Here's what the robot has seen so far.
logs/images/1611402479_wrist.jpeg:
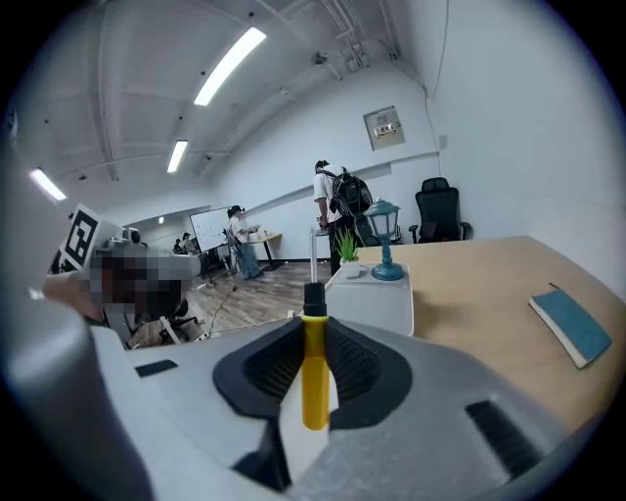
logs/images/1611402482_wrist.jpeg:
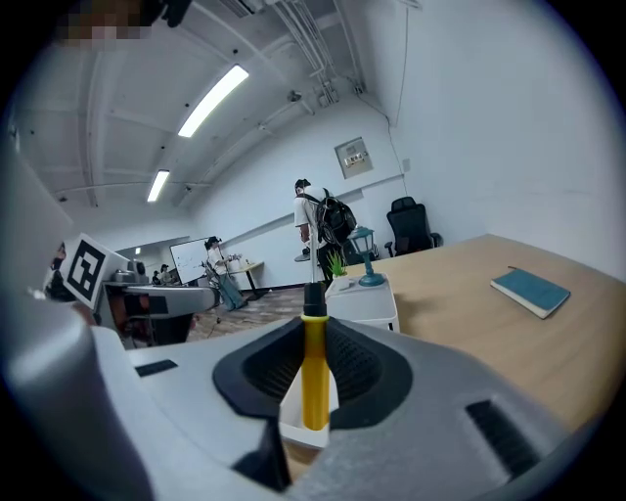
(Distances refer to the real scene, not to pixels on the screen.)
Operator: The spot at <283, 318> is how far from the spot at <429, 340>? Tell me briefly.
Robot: Best guess: 6.5 ft.
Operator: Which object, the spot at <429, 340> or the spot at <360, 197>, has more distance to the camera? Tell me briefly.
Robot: That's the spot at <360, 197>.
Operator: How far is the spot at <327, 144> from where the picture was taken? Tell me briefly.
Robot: It's 6.8 ft away.
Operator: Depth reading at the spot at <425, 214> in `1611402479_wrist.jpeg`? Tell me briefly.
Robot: It's roughly 4.9 ft from the lens.
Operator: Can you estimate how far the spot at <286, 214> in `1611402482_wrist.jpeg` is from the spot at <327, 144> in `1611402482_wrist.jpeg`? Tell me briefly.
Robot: Best guess: 4.6 ft.
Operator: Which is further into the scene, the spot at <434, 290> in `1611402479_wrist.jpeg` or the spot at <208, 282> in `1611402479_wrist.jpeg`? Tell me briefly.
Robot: Farther: the spot at <208, 282> in `1611402479_wrist.jpeg`
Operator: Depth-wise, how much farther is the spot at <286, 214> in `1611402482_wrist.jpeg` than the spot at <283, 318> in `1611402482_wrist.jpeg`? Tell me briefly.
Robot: About 2.4 ft further away.
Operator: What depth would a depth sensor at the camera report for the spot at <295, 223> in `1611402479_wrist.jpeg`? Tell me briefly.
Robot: Depth: 9.7 ft.
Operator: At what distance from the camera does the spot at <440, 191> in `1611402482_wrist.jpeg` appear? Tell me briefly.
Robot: That's 3.6 ft.
